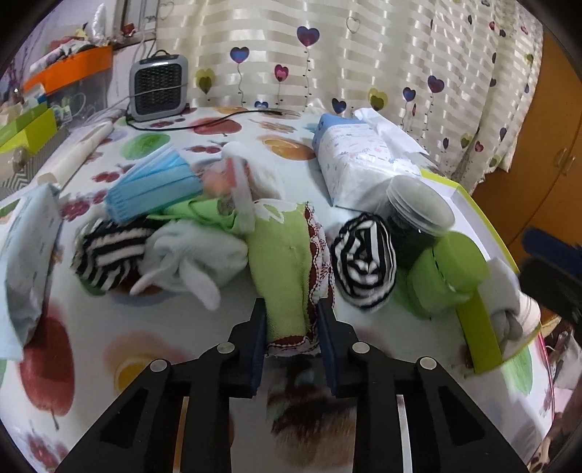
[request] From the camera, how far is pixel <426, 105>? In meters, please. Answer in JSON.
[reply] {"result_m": 0.555}
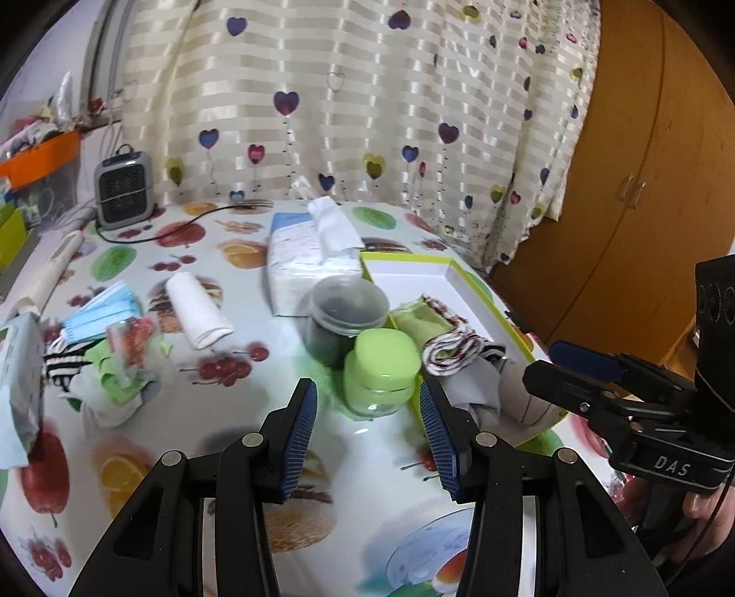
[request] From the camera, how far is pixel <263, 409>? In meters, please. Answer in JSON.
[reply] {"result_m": 0.206}
